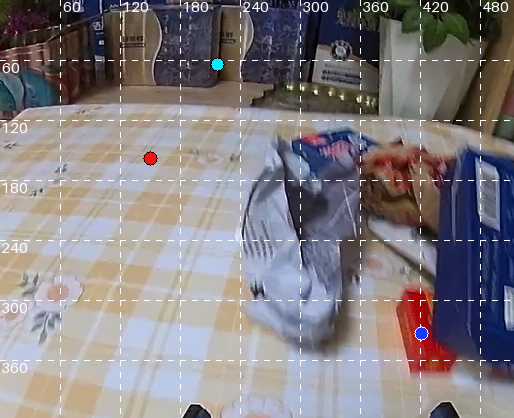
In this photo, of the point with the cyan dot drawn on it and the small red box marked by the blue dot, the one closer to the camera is the small red box marked by the blue dot.
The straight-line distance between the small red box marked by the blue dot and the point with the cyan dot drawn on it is 28 in.
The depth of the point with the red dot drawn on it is 18 in.
